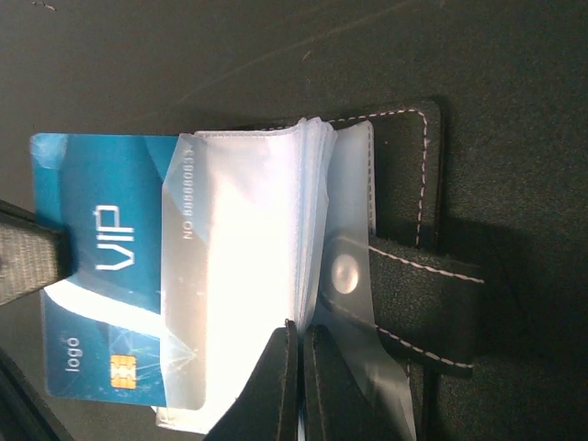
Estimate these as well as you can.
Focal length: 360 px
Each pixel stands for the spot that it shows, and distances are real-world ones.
Input: Say how far point <186, 343> is from point <299, 141>. Tell me briefly.
Output: Roughly 2.7 inches.
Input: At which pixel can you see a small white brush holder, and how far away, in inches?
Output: The camera can't see the small white brush holder from here.
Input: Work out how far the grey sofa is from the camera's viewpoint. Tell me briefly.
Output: I can't find the grey sofa in this picture.
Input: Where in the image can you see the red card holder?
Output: I can't see the red card holder here.
Input: please estimate depth for point <479, 28>
Tell me briefly.
Output: Approximately 3.4 inches.
Input: Measure the straight-line distance from point <207, 350> to the card holder at <249, 229>. Tell me briefly.
Output: I'd say 1.5 inches.
